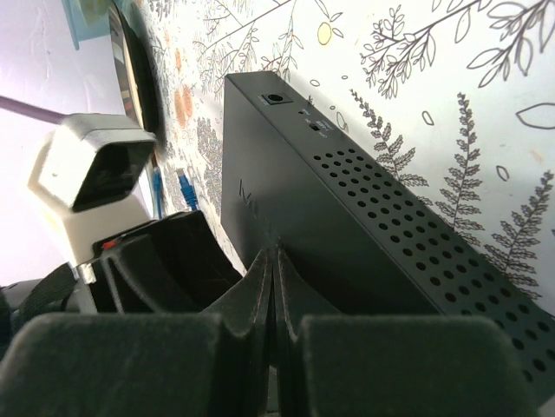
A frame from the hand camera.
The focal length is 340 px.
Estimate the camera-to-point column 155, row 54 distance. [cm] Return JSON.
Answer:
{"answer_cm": 40.0}
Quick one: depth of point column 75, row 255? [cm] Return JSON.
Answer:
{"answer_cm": 16.1}
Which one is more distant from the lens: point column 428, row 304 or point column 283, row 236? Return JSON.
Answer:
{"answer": "point column 283, row 236"}
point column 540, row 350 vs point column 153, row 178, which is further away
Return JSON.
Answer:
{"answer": "point column 153, row 178"}
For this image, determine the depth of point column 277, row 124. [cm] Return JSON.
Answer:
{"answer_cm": 12.9}
